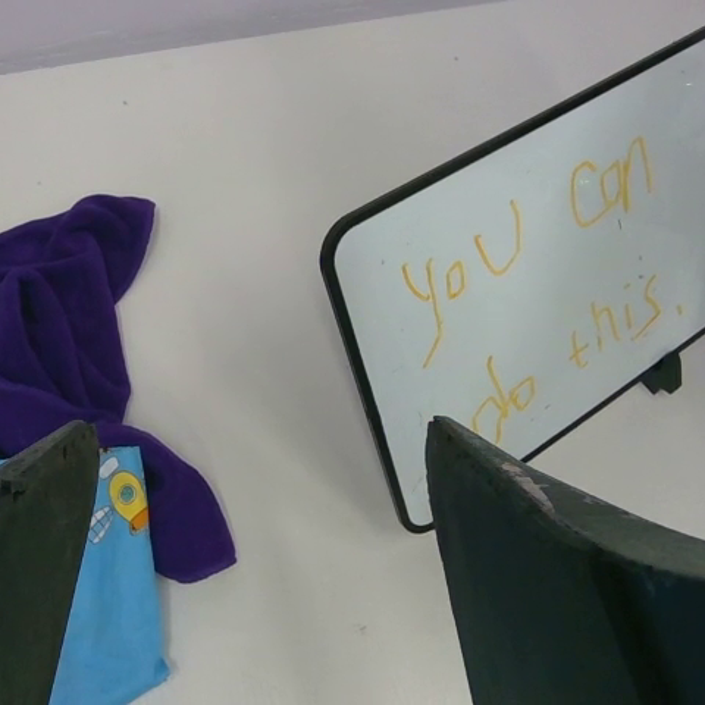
Input: How close are the fingertips to the whiteboard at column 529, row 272, distance-wise?
Output: 25.4 cm
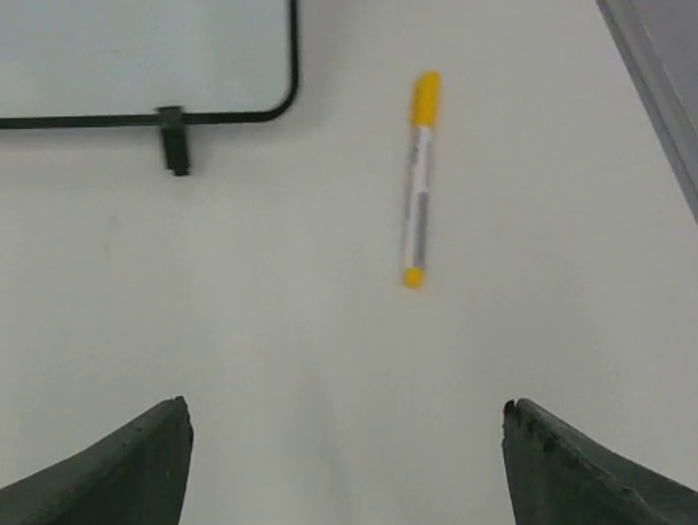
Input: How close are the fingertips to the marker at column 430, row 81, distance-wise?
Output: 30.3 cm
